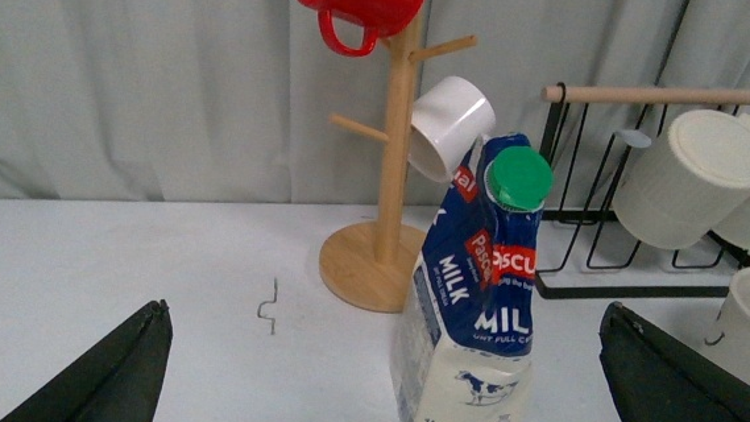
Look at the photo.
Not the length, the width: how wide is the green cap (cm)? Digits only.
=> 3.0
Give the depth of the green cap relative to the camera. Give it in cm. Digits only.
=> 25.3
